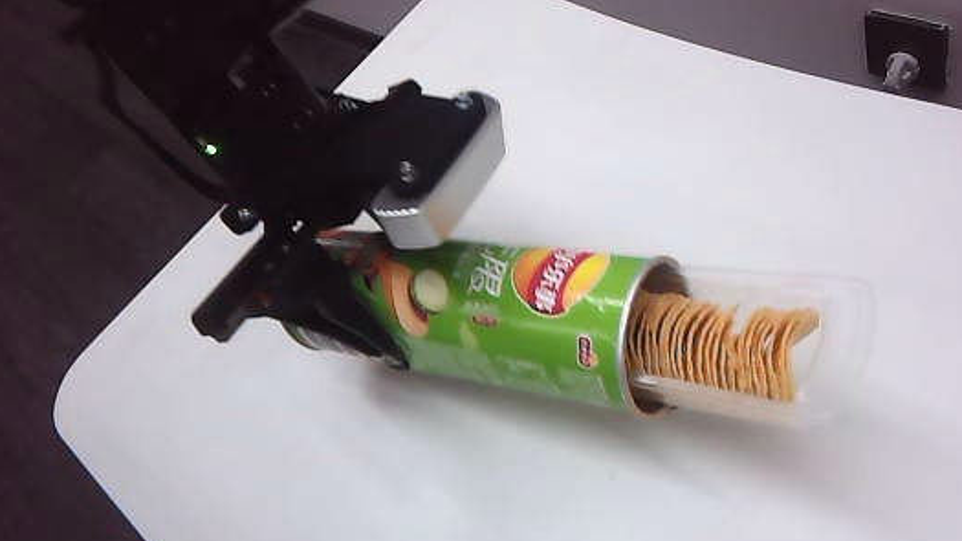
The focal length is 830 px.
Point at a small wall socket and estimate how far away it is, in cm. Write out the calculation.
Position in the image: (902, 48)
Edge pixels: (865, 48), (946, 63)
Size in pixels = √((946 − 865)² + (63 − 48)²) = 82 px
True size ≈ 8.7 cm
Depth = focal length × true size / size in pixels = 830 × 8.7 / 82 = 88.1 cm
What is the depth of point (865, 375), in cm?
38.3
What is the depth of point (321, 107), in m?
0.358
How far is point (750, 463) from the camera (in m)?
0.378
